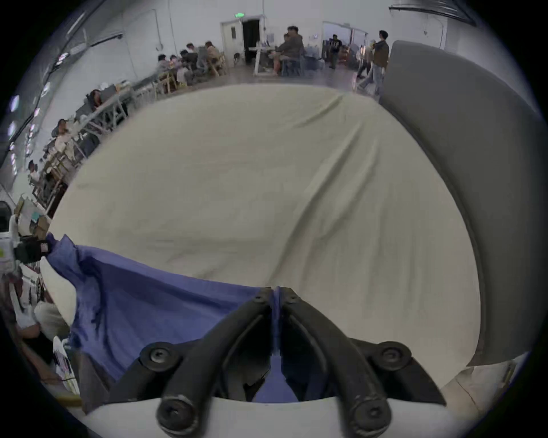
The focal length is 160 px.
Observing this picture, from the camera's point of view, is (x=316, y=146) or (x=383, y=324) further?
(x=316, y=146)

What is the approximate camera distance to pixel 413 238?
0.269 meters

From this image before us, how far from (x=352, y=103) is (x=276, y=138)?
61.0 cm

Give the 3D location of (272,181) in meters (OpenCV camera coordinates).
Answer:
(-0.004, -0.082, 0.344)

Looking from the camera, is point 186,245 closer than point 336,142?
Yes

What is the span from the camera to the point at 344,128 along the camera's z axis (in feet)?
1.570

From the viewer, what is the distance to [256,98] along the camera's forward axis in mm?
644

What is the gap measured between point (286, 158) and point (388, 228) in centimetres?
28.5

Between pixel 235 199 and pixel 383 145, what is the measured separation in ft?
1.717

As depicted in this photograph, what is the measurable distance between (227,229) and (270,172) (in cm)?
16.2

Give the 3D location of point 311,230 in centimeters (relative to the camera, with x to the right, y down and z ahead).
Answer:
(6.7, 2.0, 28.4)

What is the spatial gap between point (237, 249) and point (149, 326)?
0.185m

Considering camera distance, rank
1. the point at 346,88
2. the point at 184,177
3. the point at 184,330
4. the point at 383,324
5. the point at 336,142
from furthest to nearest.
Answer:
the point at 346,88 > the point at 336,142 > the point at 184,177 > the point at 383,324 > the point at 184,330

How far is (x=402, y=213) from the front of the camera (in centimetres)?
30.1

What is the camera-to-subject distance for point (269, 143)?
1.376 feet

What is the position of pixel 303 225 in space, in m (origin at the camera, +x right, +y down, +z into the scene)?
(0.053, 0.012, 0.289)

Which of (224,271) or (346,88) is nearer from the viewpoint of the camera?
(224,271)

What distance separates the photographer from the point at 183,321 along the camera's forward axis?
147 millimetres

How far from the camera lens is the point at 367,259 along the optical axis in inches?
10.00

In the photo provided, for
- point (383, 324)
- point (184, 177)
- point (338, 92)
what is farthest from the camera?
point (338, 92)

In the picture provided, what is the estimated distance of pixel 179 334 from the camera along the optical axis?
138mm

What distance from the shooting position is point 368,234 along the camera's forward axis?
279 millimetres

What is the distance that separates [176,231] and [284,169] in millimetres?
269
